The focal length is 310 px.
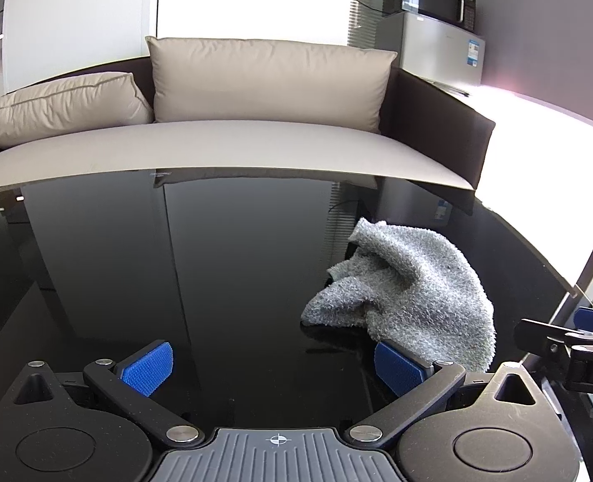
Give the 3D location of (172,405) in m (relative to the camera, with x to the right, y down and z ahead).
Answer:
(-0.072, 0.096, 0.156)

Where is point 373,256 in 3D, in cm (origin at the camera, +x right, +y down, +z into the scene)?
(6.3, 1.2, 25.2)

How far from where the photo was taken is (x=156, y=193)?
0.410m

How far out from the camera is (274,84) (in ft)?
3.496

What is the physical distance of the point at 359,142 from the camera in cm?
94.4

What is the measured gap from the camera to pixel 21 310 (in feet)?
0.645

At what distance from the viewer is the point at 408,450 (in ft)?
0.170

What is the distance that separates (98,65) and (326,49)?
3.361ft

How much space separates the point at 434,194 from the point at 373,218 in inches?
7.41

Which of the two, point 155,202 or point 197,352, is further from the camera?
point 155,202

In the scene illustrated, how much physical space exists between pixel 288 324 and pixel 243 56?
3.654ft

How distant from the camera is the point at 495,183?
4.533 feet

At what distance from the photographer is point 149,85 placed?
44.32 inches

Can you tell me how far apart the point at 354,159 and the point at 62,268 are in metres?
0.677

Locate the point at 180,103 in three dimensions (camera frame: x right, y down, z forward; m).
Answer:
(-0.438, -0.545, 1.076)

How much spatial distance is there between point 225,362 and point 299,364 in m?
0.048

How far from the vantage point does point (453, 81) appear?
1.288m

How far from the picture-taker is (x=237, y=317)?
22.5 cm

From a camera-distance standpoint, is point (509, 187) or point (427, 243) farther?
point (509, 187)

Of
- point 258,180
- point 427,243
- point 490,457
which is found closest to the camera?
point 490,457

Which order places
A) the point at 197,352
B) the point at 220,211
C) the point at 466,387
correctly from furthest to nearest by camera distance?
the point at 220,211 > the point at 197,352 > the point at 466,387

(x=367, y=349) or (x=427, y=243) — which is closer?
(x=367, y=349)

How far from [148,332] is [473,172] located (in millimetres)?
898
